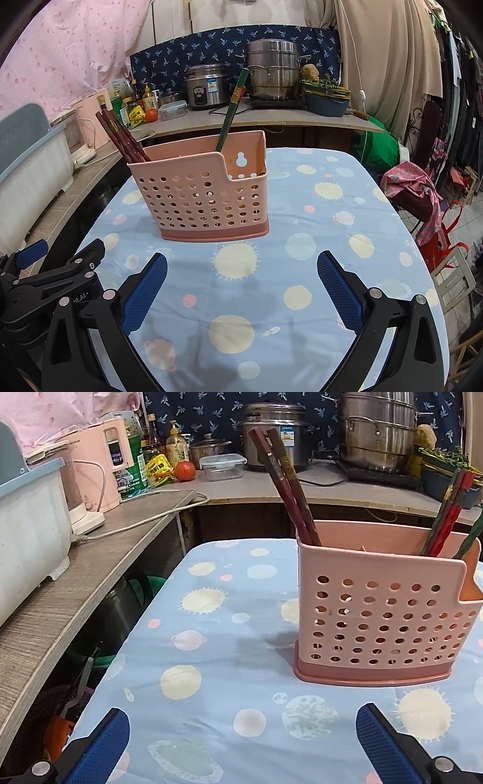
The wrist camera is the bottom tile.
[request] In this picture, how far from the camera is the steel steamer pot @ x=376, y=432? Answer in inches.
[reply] 27.8 inches or so.
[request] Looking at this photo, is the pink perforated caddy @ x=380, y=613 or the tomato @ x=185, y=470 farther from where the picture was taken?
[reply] The tomato is the more distant one.
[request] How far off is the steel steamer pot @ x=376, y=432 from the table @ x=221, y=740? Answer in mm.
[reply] 913 millimeters or so.
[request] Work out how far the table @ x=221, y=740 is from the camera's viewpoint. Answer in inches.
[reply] 8.7 inches or so.
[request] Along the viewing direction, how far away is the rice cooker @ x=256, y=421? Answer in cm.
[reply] The camera is 84.6 centimeters from the rice cooker @ x=256, y=421.
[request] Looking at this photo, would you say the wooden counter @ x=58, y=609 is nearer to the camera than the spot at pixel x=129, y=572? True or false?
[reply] True.
